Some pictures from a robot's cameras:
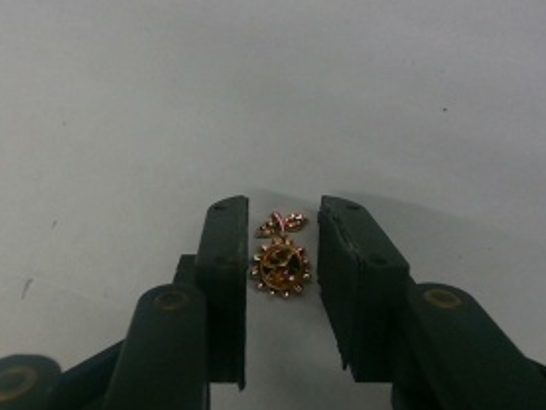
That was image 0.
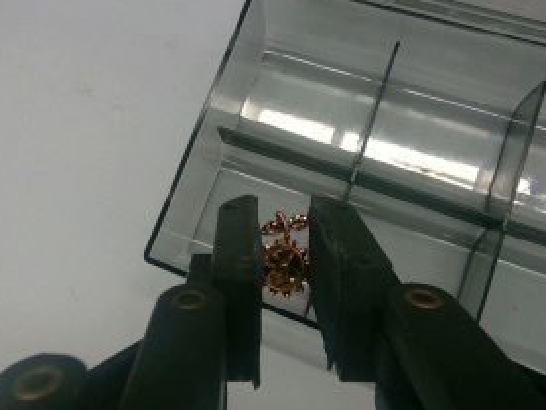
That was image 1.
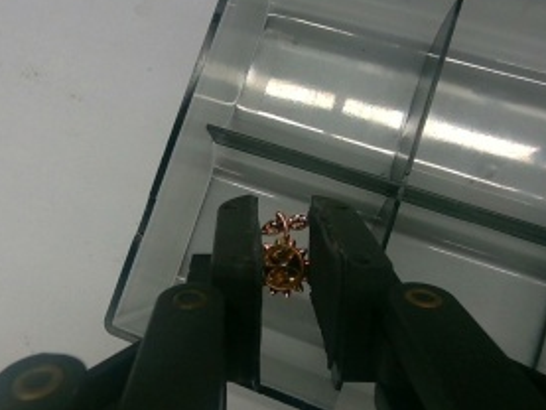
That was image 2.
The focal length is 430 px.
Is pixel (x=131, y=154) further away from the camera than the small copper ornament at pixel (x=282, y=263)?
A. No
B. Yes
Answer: B. Yes
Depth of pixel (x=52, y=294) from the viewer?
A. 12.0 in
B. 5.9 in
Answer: B. 5.9 in
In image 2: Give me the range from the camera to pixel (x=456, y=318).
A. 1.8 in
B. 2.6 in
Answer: B. 2.6 in
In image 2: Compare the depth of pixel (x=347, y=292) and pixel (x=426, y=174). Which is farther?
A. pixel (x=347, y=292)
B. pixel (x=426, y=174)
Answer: B. pixel (x=426, y=174)
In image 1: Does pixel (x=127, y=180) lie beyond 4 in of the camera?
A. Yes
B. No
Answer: A. Yes
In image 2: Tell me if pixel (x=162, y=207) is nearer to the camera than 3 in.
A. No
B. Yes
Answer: A. No
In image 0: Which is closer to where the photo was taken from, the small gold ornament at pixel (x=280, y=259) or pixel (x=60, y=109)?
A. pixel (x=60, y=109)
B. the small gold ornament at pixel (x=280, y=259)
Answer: B. the small gold ornament at pixel (x=280, y=259)
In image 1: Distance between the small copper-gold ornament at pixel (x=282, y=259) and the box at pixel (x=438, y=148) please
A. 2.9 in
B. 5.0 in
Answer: B. 5.0 in
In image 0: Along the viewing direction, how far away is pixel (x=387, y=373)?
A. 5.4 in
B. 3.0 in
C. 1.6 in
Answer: B. 3.0 in
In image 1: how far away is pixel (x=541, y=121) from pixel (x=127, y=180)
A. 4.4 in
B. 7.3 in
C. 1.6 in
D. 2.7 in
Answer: B. 7.3 in
